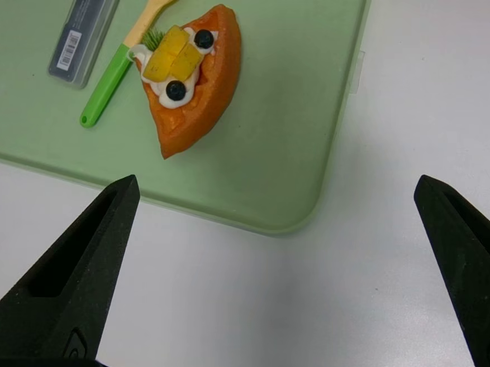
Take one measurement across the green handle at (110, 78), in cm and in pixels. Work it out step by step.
True size: about 7.7 cm
Opposite edges: (83, 126), (128, 49)
Size in pixels = sqrt((128 - 83)^2 + (126 - 49)^2) = 89 px
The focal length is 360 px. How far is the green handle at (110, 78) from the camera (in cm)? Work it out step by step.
Depth = focal length * true size / size in pixels = 360 * 7.7 / 89 = 31.1 cm
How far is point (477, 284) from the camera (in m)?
0.081
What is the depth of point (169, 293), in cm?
28.5
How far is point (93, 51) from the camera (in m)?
0.315
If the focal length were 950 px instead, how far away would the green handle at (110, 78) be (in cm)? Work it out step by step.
Depth = focal length * true size / size in pixels = 950 * 7.7 / 89 = 82.2 cm
